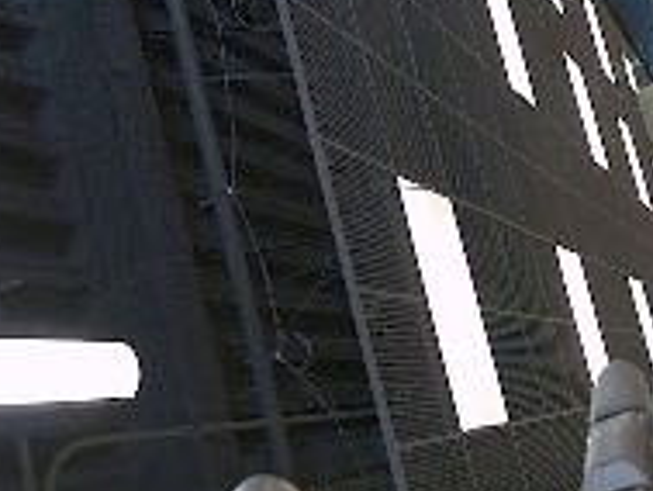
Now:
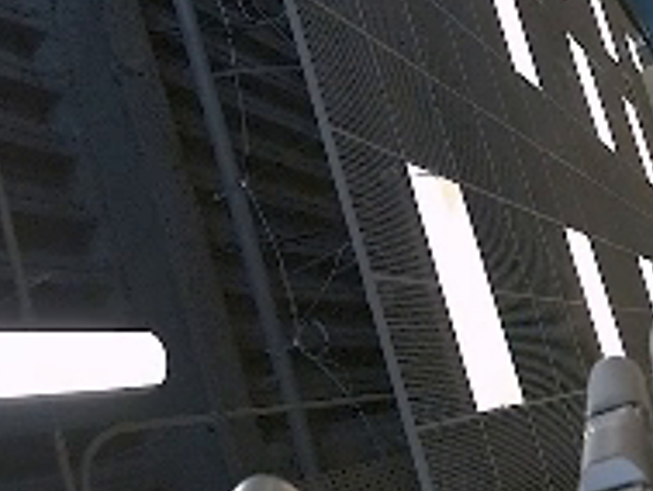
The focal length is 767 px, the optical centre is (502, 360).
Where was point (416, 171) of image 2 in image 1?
[407, 184]
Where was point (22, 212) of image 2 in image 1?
[1, 211]
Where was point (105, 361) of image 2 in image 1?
[77, 371]
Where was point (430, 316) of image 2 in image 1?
[415, 332]
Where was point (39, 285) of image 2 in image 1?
[12, 288]
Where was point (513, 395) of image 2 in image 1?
[497, 415]
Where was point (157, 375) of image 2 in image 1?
[129, 386]
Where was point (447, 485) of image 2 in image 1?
out of view
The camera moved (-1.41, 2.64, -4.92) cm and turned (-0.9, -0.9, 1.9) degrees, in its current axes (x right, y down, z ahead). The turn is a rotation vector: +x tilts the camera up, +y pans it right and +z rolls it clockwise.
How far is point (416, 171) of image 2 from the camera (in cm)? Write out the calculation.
Same point in image 1: (407, 184)
Lens distortion: small, but non-square pixels can throw off triangulation
Depth ~ 420.2 cm
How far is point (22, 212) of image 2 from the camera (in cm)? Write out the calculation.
Same point in image 1: (1, 211)
Lens distortion: small, but non-square pixels can throw off triangulation
Depth ~ 351.1 cm
